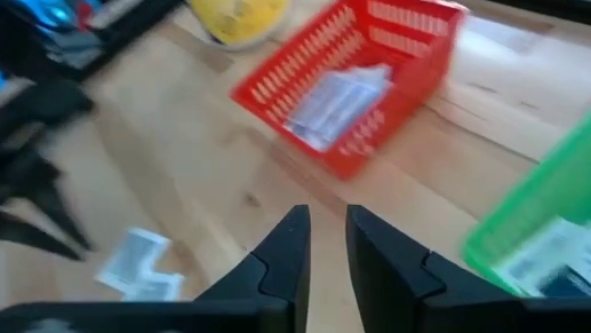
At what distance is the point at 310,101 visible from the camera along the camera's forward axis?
1.075 ft

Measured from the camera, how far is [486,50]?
300 millimetres

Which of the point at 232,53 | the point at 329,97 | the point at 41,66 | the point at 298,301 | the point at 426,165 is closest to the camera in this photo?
the point at 298,301

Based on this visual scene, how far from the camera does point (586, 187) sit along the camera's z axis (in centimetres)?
21.0

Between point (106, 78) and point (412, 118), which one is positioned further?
point (106, 78)

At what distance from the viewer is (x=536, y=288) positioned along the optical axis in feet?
0.603

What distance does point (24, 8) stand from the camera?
0.461 meters

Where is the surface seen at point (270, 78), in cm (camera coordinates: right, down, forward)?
(-2.1, -7.3, 30.7)

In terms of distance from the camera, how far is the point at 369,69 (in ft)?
1.080

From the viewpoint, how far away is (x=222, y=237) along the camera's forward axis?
0.951ft

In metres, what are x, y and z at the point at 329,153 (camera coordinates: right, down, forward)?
(0.022, -0.008, 0.237)

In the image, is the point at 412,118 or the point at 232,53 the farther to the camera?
the point at 232,53

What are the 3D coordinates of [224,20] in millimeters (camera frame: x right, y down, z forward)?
(-74, -154, 390)

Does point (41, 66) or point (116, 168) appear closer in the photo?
point (116, 168)

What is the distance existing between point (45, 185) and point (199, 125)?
0.145 metres

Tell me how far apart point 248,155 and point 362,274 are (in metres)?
0.245

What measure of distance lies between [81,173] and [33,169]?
13.9cm

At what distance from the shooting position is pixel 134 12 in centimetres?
55.1

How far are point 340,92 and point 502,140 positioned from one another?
130 millimetres

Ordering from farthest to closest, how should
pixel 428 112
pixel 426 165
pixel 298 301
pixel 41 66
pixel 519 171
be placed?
1. pixel 41 66
2. pixel 428 112
3. pixel 426 165
4. pixel 519 171
5. pixel 298 301

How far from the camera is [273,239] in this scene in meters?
0.082

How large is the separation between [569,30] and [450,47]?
0.102m
